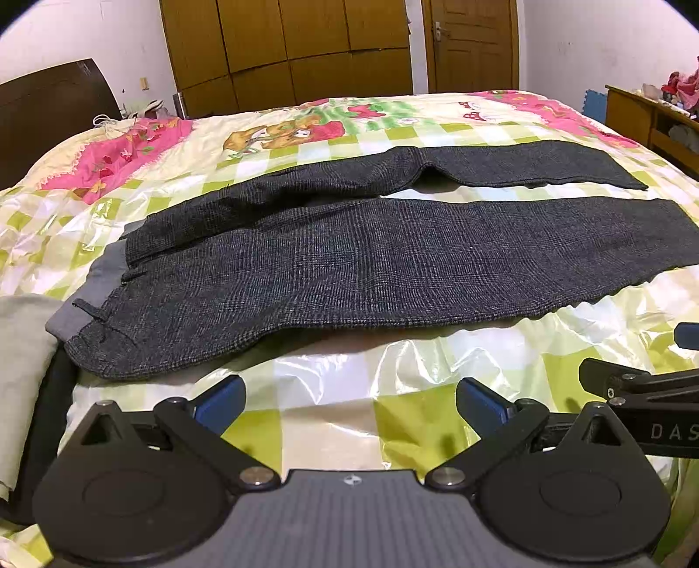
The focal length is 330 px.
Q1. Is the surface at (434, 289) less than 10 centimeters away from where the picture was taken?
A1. No.

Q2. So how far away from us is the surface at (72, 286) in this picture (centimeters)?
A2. About 33.3 centimeters.

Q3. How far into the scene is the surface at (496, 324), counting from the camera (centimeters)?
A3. About 20.0 centimeters.

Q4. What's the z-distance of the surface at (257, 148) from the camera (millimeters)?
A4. About 660 millimeters.

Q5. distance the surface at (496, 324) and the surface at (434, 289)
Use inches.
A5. About 1.9 inches.

